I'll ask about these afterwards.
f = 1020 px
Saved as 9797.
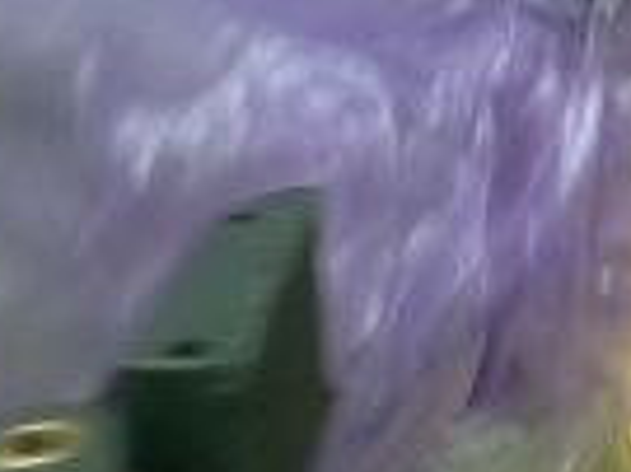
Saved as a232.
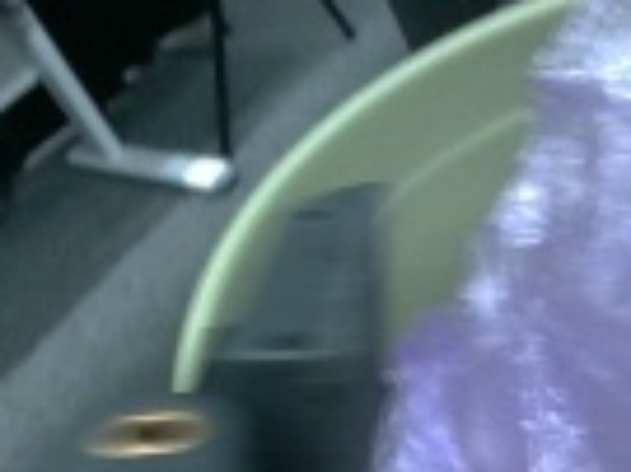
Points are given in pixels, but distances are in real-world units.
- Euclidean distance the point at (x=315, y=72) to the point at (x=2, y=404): 90.0 centimeters
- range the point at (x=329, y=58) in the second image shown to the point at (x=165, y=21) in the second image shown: 50.4 centimeters
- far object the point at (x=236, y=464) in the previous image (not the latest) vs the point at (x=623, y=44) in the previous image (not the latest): the point at (x=623, y=44) in the previous image (not the latest)
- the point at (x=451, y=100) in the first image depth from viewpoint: 12.4 centimeters
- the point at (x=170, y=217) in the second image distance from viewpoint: 197.7 centimeters
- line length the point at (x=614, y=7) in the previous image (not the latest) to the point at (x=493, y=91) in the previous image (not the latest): 1.9 centimeters
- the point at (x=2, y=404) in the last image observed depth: 176.3 centimeters
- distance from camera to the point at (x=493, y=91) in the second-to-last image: 12.4 centimeters
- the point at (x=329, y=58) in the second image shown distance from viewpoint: 219.0 centimeters
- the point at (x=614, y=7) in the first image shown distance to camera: 12.3 centimeters
